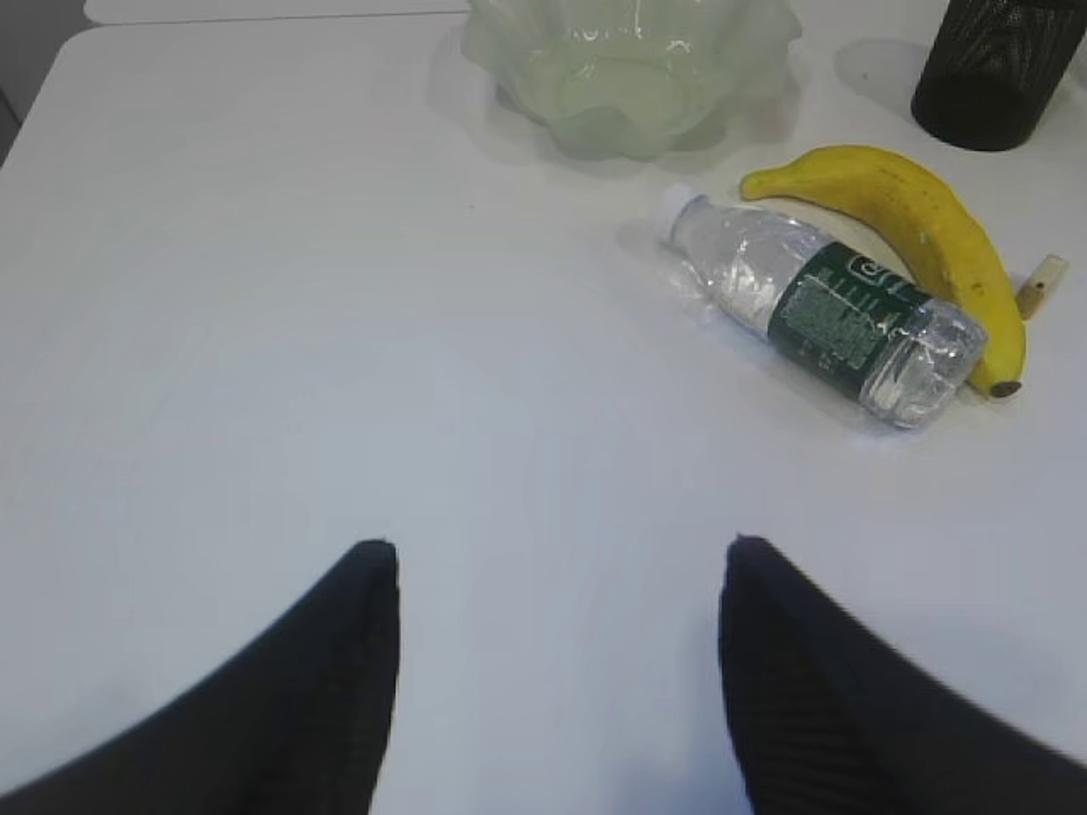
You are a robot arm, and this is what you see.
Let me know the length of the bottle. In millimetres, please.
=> Around 176 mm, longest side.
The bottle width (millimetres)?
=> That'd be about 58 mm.
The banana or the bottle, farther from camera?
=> It would be the banana.
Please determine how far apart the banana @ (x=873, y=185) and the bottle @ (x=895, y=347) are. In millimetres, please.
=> The distance is about 141 mm.
